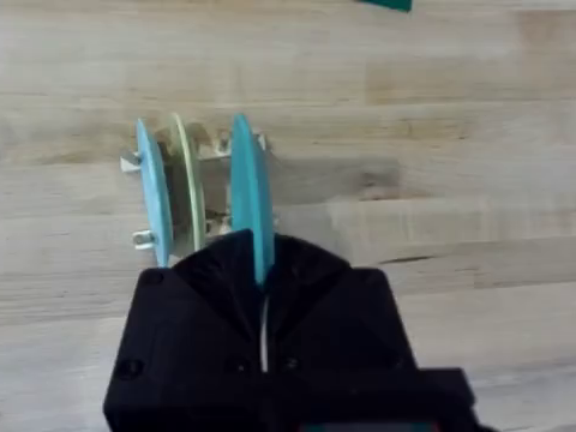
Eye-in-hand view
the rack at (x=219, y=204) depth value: 393 mm
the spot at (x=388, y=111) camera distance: 425 mm
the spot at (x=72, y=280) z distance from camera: 370 mm
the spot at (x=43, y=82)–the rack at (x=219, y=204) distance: 186 mm
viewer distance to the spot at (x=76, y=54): 373 mm
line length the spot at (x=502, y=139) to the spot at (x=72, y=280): 425 mm
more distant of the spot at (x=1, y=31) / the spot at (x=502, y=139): the spot at (x=502, y=139)
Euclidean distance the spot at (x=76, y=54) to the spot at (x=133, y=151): 100 mm
